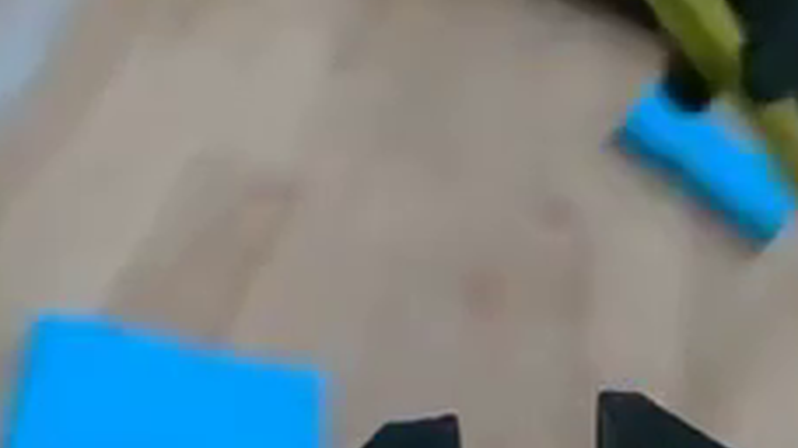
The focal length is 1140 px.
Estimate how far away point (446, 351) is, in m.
0.461
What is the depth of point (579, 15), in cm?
70.0
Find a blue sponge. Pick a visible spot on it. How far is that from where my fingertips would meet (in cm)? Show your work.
Where the fingertips would meet: at (517, 433), depth ≈ 11.0 cm
Blue sponge: at (166, 428), depth ≈ 36.3 cm
Forward = object depth − fingertip depth = 36.3 − 11.0 = 25.3 cm
Right of the fingertips ≈ -8.9 cm
Down from the fingertips ≈ 4.3 cm
Straight-line distance = √(forward² + right² + down²) = √(25.3² + (-8.9)² + 4.3²) = 27.2 cm
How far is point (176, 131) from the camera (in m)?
0.483
